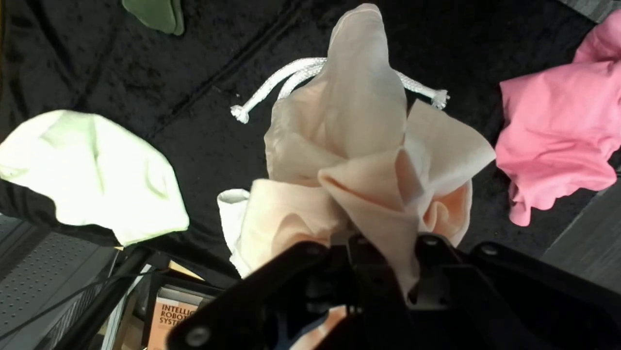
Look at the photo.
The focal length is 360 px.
Estimate the distance between the camera and the spot at pixel (101, 194). Use a full sentence.
The camera depth at the spot at pixel (101, 194) is 19.6 inches.
Estimate the distance between the camera and the spot at pixel (30, 312). Use a full sentence.
The camera depth at the spot at pixel (30, 312) is 40.2 inches.
Estimate the distance between the camera and the spot at pixel (91, 285). Use a full sentence.
The camera depth at the spot at pixel (91, 285) is 49.2 inches.
Estimate the distance between the camera and the spot at pixel (29, 269). Use a full sentence.
The camera depth at the spot at pixel (29, 269) is 44.3 inches.
Estimate the distance between the camera and the spot at pixel (197, 324). Use a full sentence.
The camera depth at the spot at pixel (197, 324) is 3.4 inches.
Estimate the distance between the camera and the spot at pixel (333, 240). Use a full sentence.
The camera depth at the spot at pixel (333, 240) is 5.6 inches.
